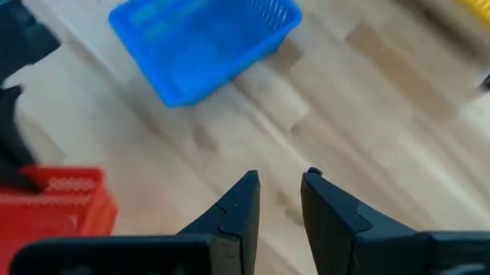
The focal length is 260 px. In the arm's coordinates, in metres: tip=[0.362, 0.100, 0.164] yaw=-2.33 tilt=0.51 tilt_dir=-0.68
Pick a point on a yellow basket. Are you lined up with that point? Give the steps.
Yellow basket: at (482, 6)
Spot straight below the gripper: (273, 177)
Offset right in the image ≈ 0.199 m
Offset up in the image ≈ 0.164 m
Image right, in the arm's axes = (cos(yaw), sin(yaw)) = (cos(-2.33), sin(-2.33)) = (-0.688, -0.725)
Image up, in the arm's axes = (-sin(yaw), cos(yaw)) = (0.725, -0.688)
Move = offset right × image right + offset up × image up = 0.199 × (-0.688, -0.725) + 0.164 × (0.725, -0.688) = (-0.018, -0.257) m
Target = tip + move = (0.362, 0.100) + (-0.018, -0.257) = (0.344, -0.157) m
Distance to move = √((-0.018)² + (-0.257)²) = 0.258 m
Lined up (within 0.02 m)? 0.258 ≥ 0.02, so no
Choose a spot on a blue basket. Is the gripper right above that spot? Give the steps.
Blue basket: at (197, 34)
Spot straight below the gripper: (273, 177)
Offset right in the image ≈ -0.087 m
Offset up in the image ≈ 0.163 m
Image right, in the arm's axes = (cos(yaw), sin(yaw)) = (cos(-2.33), sin(-2.33)) = (-0.688, -0.725)
Image up, in the arm's axes = (-sin(yaw), cos(yaw)) = (0.725, -0.688)
Move = offset right × image right + offset up × image up = -0.087 × (-0.688, -0.725) + 0.163 × (0.725, -0.688) = (0.178, -0.049) m
Target = tip + move = (0.362, 0.100) + (0.178, -0.049) = (0.540, 0.051) m
Distance to move = √(0.178² + (-0.049)²) = 0.185 m
Lined up (within 0.02 m)? 0.185 ≥ 0.02, so no
